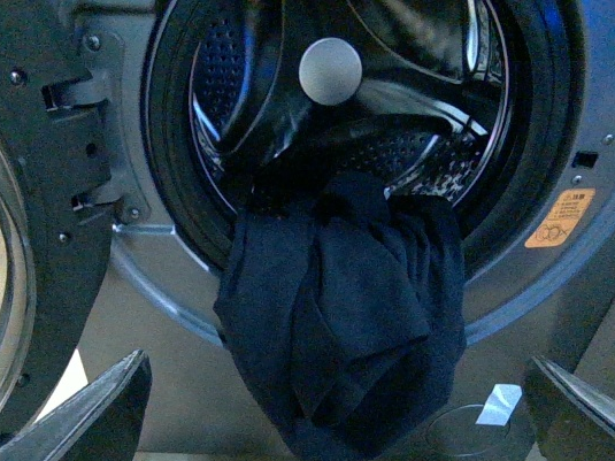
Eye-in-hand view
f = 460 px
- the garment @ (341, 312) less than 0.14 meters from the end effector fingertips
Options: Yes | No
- No
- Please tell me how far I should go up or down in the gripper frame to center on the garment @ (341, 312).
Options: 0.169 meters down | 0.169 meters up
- 0.169 meters down
